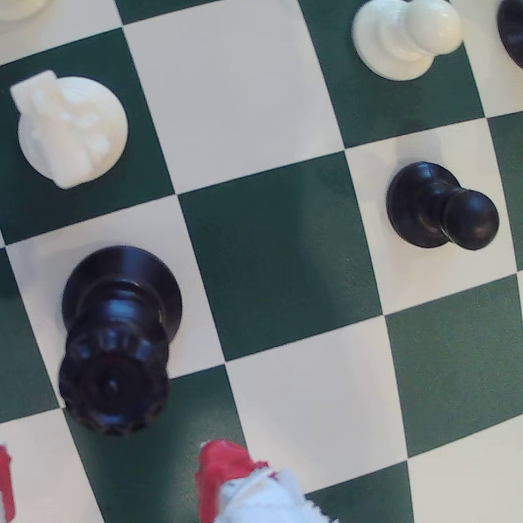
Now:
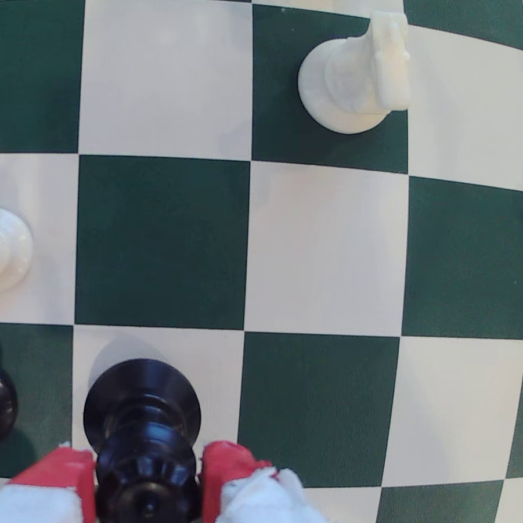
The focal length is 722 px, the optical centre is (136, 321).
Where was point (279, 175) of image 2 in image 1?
[37, 251]
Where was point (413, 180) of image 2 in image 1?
[184, 198]
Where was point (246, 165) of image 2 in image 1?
[2, 252]
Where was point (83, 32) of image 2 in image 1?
out of view
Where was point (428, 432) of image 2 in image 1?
[293, 441]
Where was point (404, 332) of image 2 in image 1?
[227, 356]
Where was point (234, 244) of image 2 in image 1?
[19, 331]
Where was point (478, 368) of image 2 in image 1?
[330, 362]
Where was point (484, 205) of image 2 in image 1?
[280, 190]
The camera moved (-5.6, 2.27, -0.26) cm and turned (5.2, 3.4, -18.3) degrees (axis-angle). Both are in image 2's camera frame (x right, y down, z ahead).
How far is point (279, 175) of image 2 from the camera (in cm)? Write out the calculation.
Match in image 1: (37, 251)
Lens distortion: too large to triangulate
Estimated depth ≈ 14.9 cm
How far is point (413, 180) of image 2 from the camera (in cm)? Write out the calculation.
Match in image 1: (184, 198)
Lens distortion: too large to triangulate
Estimated depth ≈ 14.8 cm
